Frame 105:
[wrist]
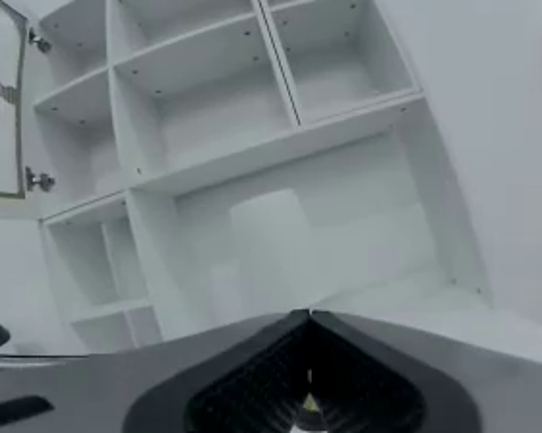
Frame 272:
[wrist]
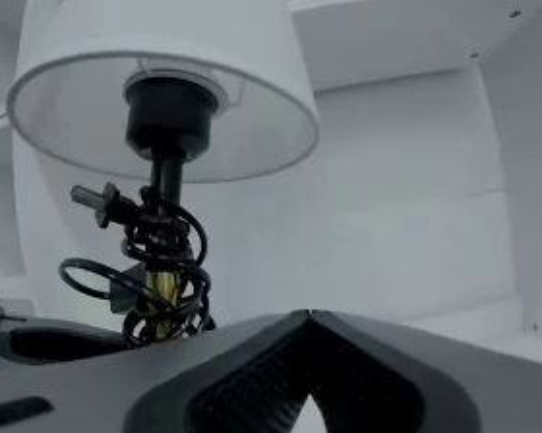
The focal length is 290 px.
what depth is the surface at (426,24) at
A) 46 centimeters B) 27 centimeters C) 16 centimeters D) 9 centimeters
B)

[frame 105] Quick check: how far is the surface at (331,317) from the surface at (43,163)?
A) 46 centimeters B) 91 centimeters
B)

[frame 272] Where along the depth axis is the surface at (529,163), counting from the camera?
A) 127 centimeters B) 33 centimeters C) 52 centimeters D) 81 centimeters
B)

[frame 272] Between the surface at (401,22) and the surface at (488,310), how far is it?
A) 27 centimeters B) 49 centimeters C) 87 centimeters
B)

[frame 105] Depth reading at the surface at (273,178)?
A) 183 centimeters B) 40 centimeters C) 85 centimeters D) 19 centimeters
C)

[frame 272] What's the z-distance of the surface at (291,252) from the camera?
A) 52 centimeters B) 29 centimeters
A)

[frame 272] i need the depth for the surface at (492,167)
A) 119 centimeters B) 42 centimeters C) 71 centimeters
B)

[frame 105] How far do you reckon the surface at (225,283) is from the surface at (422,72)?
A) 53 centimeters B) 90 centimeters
B)

